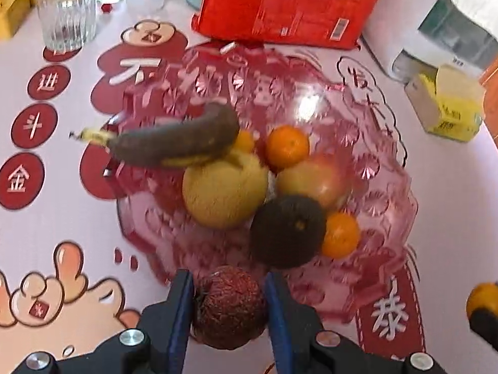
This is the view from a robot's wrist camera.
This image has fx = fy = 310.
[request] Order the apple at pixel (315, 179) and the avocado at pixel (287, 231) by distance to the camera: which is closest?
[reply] The avocado is in front.
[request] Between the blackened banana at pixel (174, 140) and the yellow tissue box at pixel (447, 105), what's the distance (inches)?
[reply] It comes to 18.2 inches.
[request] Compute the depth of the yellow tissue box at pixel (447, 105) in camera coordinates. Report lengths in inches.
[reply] The depth is 15.8 inches.
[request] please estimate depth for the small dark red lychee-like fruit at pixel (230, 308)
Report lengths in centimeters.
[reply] About 10.6 centimeters from the camera.
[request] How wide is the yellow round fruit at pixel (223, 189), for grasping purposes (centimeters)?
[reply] Close to 6.9 centimeters.
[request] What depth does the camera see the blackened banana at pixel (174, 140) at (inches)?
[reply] Around 8.1 inches.
